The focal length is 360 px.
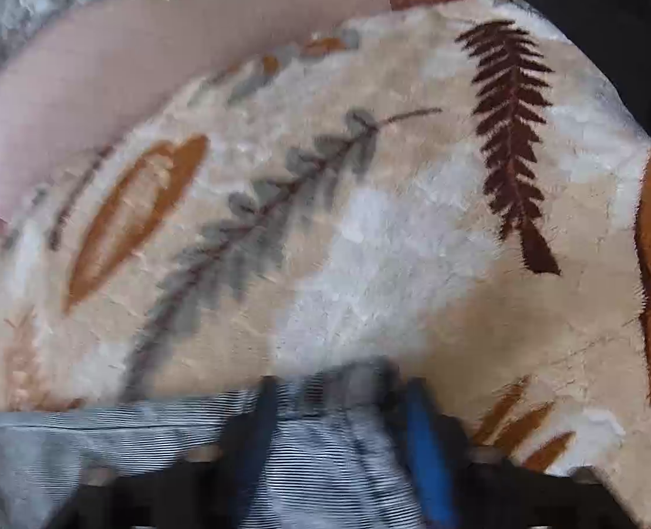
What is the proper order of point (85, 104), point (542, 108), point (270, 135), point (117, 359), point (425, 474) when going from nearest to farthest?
point (425, 474) → point (542, 108) → point (117, 359) → point (270, 135) → point (85, 104)

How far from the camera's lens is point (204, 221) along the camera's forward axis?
0.216 meters

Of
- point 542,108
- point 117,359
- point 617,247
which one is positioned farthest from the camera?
point 117,359

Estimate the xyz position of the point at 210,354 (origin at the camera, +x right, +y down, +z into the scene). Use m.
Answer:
(-0.060, 0.046, 0.176)

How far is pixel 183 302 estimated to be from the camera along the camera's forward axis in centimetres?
19.6

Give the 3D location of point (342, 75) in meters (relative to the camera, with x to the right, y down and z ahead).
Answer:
(0.011, -0.137, 0.237)

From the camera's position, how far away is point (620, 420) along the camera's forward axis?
10.4 cm

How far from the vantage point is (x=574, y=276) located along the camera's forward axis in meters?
0.134

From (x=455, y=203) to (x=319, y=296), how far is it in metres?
0.077

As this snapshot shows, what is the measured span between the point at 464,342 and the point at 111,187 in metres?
0.308

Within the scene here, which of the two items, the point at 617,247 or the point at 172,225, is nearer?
the point at 617,247

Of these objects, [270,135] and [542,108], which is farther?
[270,135]

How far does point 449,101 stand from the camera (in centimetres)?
19.3

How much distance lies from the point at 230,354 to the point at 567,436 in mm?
161

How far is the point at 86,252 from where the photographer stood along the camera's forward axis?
25.4cm

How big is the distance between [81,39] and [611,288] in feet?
1.517

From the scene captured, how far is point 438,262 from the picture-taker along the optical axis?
151 millimetres

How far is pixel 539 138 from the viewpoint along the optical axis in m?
0.166

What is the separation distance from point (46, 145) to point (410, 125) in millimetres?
426

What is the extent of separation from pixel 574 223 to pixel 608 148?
0.061 meters

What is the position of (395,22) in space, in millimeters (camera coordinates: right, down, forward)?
(58, -211, 258)

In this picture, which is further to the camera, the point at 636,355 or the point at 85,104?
the point at 85,104

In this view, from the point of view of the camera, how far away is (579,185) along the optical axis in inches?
5.85
